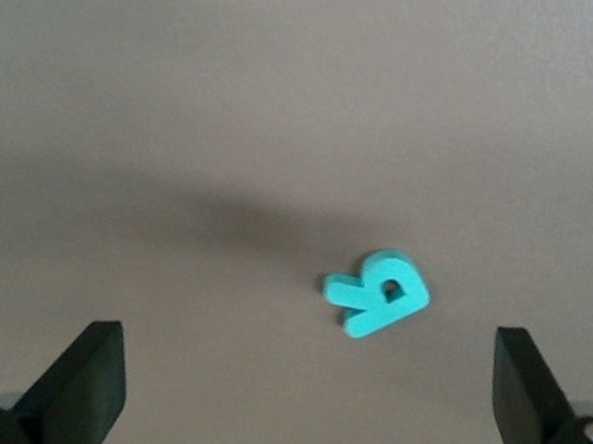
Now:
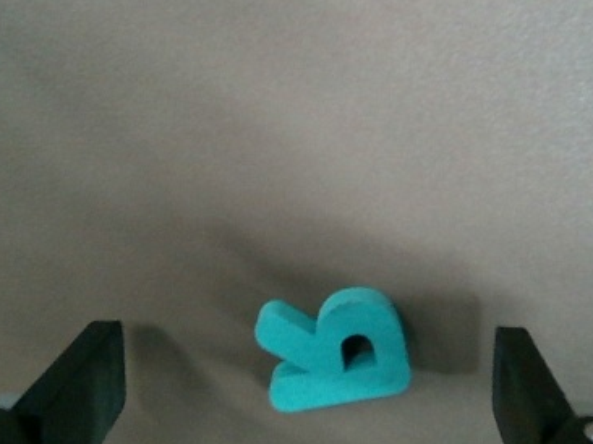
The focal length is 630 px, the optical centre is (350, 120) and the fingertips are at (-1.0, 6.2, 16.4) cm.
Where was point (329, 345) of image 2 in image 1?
[374, 291]
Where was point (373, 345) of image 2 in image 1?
[400, 284]
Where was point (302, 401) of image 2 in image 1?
[366, 328]
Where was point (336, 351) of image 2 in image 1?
[379, 293]
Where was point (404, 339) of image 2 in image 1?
[421, 276]
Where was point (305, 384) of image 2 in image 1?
[366, 318]
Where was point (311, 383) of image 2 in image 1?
[369, 316]
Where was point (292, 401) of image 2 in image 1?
[360, 329]
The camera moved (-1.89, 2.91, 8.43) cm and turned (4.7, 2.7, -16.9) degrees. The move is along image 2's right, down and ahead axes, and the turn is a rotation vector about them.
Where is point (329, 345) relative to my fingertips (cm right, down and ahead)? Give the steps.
Match in image 1: (374, 291)
Lens distortion: small
Without the rotation = (374, 291) rotated by (-4.7, -2.7, 16.9) degrees = (285, 343)
Shift in x = 285 - 329 = -44 px
Pixels from centre = 285 - 350 = -65 px
Depth = (focal length * move right - pixels from centre * move ahead) / shift = (630 * (-1.89) - (-65) * 8.43) / (-44) = (-1190.7 - (-547.95)) / (-44) = -642.75 / (-44) = 14.6 cm
Right of the camera = (x - centre x) * depth / focal length = (329 - 350) * 14.6 / 630 = -0.5 cm
Down from the camera = (y - centre y) * depth / focal length = (345 - 120) * 14.6 / 630 = 5.2 cm
Offset = (right, down, depth) - fingertips = (-0.5, 5.2, 14.6) - (-1.0, 6.2, 16.4) = (0.5, -1.0, -1.8) cm
Between the fingers? maybe
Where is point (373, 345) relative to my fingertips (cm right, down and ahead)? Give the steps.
Match in image 1: (400, 284)
Lens distortion: small
Without the rotation = (400, 284) rotated by (-4.7, -2.7, 16.9) degrees = (313, 343)
Shift in x = 313 - 373 = -60 px
Pixels from centre = 313 - 350 = -37 px
Depth = (focal length * move right - pixels from centre * move ahead) / shift = (630 * (-1.89) - (-37) * 8.43) / (-60) = (-1190.7 - (-311.91)) / (-60) = -878.79 / (-60) = 14.6 cm
Right of the camera = (x - centre x) * depth / focal length = (373 - 350) * 14.6 / 630 = 0.5 cm
Down from the camera = (y - centre y) * depth / focal length = (345 - 120) * 14.6 / 630 = 5.2 cm
Offset = (right, down, depth) - fingertips = (0.5, 5.2, 14.6) - (-1.0, 6.2, 16.4) = (1.5, -1.0, -1.8) cm
Between the fingers? maybe
